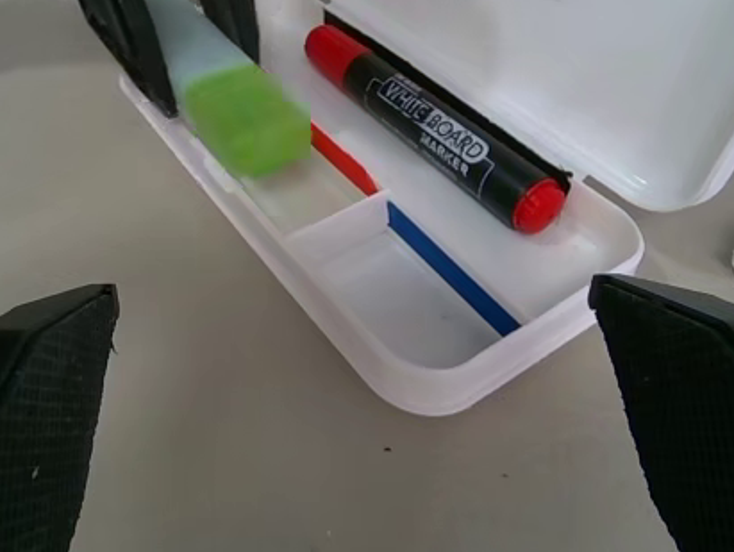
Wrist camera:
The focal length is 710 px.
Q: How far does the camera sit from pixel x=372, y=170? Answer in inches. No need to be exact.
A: I'd say 10 in.
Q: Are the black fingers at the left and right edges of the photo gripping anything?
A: Nothing that I can see.
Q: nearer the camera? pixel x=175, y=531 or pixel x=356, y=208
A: Pixel x=175, y=531 is in front.
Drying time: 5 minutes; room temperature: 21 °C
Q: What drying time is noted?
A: The drying time noted is 5 minutes.
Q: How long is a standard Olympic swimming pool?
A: A standard Olympic swimming pool is 50 metres long.
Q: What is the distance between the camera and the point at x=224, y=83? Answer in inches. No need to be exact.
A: The point at x=224, y=83 sits about 8 in away.
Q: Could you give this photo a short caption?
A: An open white case with a red and black marker inside sits on a plain surface, with black gripper fingers at the edges.
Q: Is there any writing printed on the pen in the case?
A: Yes, there is.
